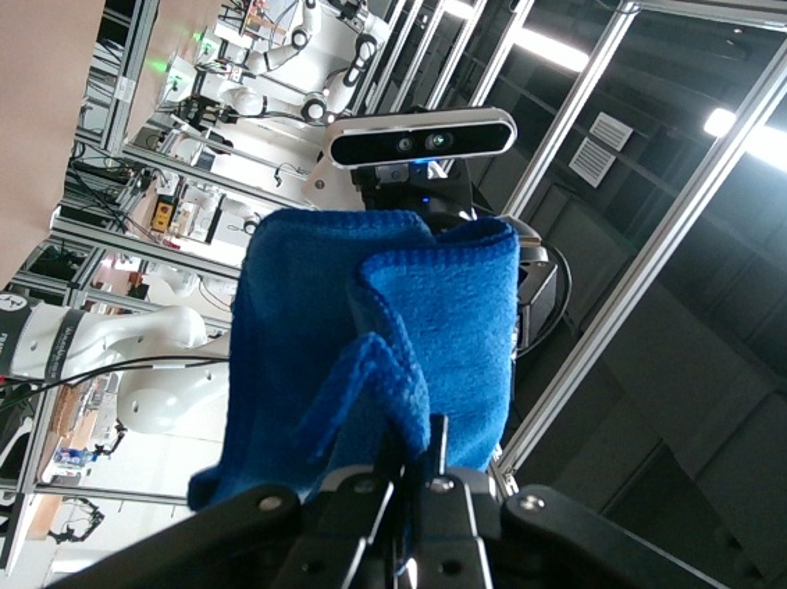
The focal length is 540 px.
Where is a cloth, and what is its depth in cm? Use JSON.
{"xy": [376, 321], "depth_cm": 14.5}
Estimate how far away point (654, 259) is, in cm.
107.8
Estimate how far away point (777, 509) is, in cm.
212.2
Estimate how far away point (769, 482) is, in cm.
217.3
